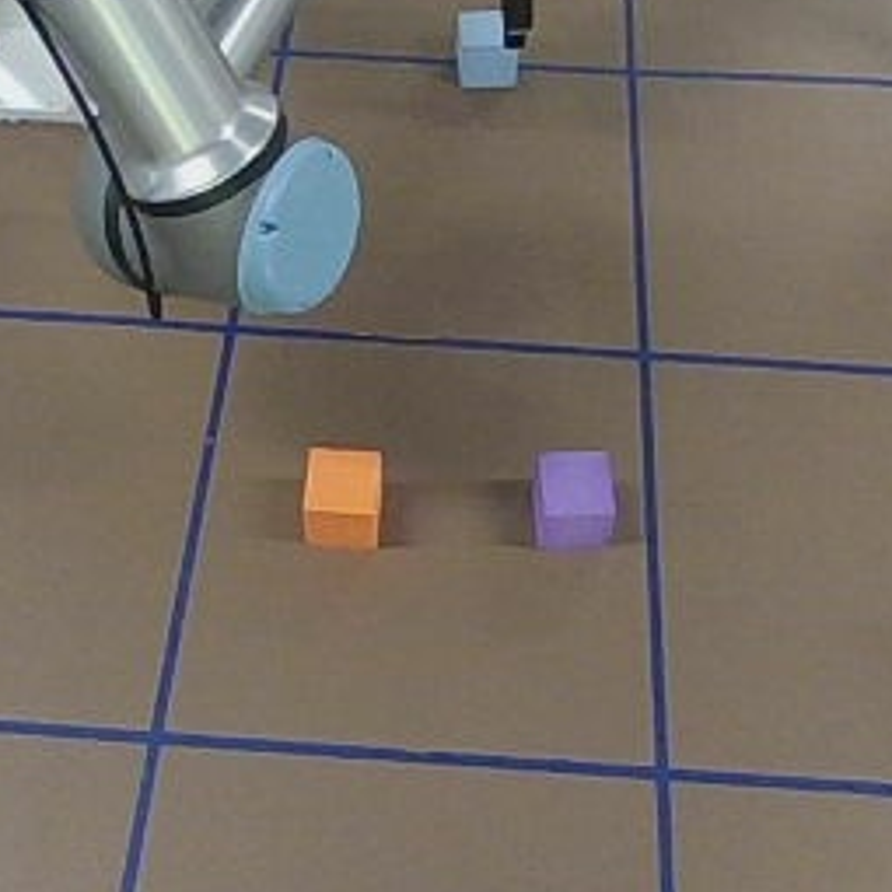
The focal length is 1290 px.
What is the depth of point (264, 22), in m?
1.02
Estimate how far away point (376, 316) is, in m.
1.26
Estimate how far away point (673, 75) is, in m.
1.46
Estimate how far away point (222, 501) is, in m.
1.14
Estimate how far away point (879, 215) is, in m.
1.34
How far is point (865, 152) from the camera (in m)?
1.39
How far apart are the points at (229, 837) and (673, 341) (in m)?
0.61
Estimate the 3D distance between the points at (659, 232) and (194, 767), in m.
0.70
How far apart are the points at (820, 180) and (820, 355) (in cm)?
23.3
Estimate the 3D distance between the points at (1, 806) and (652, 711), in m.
0.51
